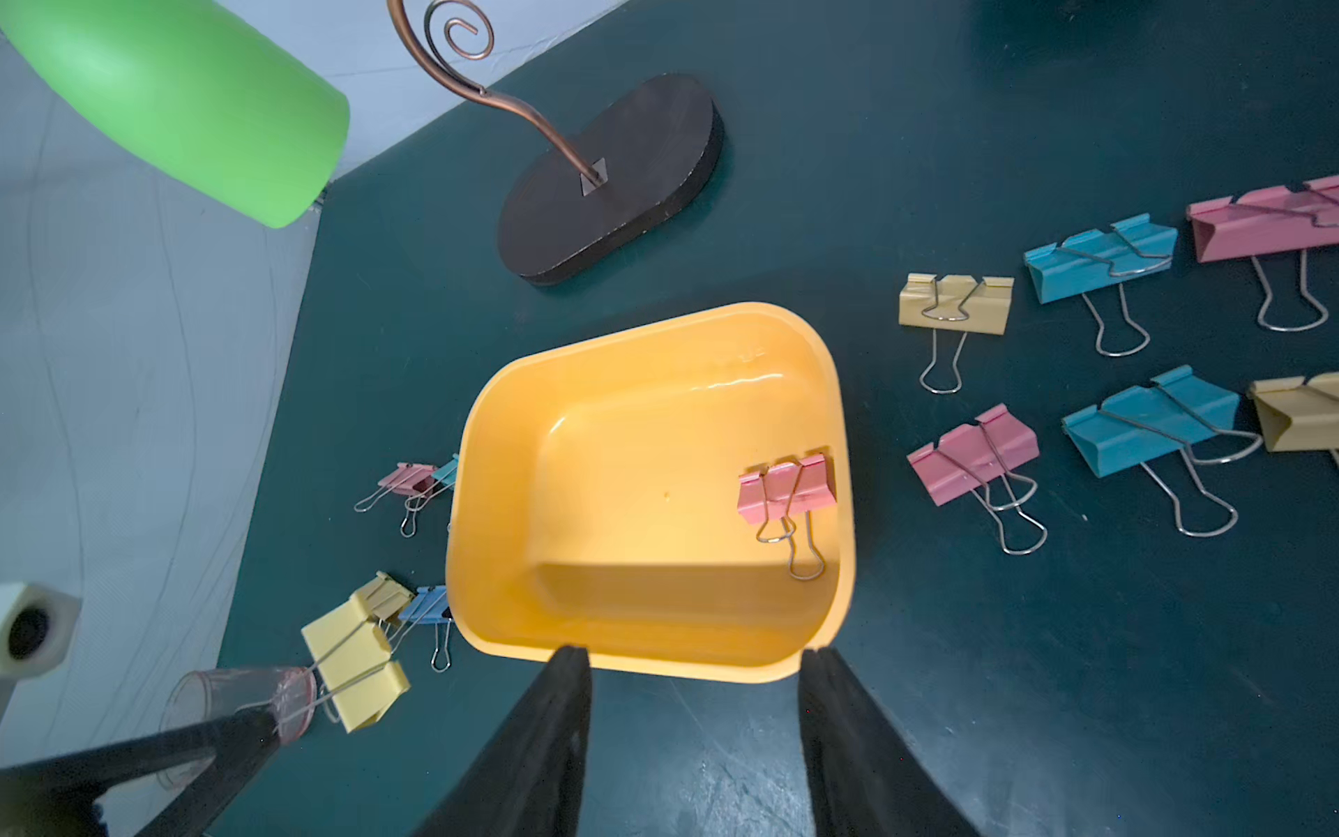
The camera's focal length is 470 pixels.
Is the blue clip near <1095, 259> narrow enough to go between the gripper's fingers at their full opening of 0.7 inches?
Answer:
no
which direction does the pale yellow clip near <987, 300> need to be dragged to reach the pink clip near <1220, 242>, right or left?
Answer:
right
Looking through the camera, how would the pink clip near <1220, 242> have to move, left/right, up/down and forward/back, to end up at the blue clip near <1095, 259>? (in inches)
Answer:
left by 1.9; down by 0.2; forward by 0.4
